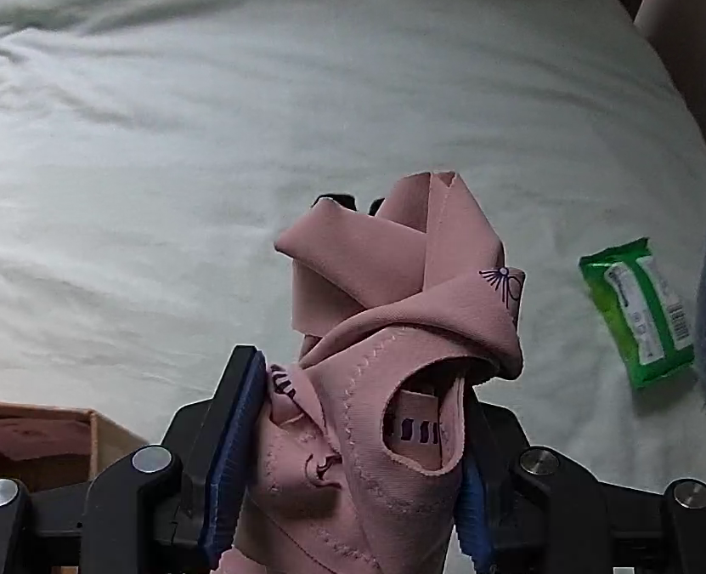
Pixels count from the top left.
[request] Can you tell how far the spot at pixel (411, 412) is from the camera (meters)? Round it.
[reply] 0.10
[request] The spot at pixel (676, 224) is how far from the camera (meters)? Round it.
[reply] 0.40
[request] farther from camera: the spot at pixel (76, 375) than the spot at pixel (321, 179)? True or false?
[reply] False
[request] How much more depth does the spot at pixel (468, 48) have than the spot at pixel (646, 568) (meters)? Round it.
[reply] 0.41
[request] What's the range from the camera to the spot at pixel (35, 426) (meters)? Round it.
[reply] 0.24
